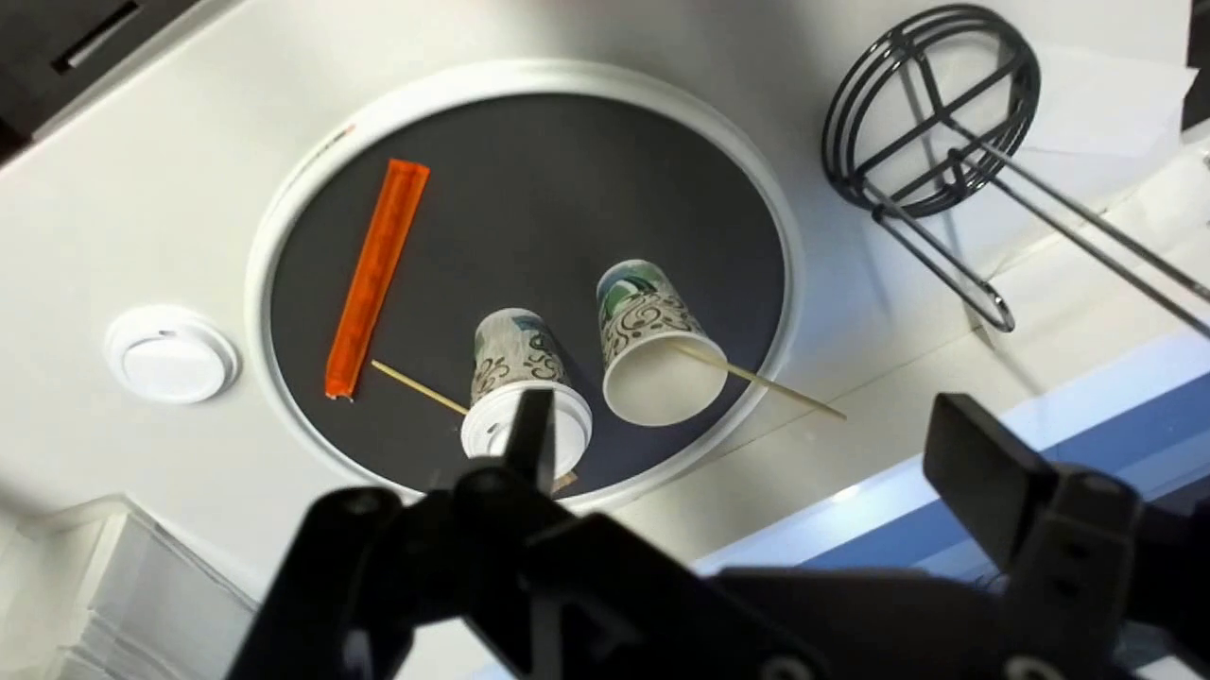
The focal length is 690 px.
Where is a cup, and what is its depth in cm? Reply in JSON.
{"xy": [662, 385], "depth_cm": 49.7}
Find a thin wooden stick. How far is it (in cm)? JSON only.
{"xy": [686, 350], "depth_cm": 48.4}
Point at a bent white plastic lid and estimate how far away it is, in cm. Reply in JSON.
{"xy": [489, 418], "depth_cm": 46.5}
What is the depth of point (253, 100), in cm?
43.7
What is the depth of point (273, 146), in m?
0.458
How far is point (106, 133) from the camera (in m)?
0.433
